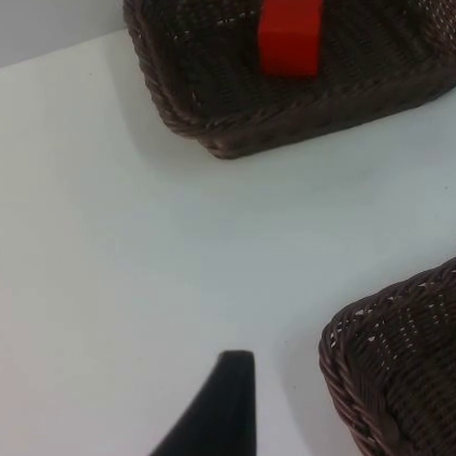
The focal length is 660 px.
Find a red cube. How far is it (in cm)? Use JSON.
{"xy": [290, 32], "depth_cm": 53.8}
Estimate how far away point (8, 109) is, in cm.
59.3
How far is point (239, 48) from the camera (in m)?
0.61
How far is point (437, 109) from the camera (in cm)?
58.1
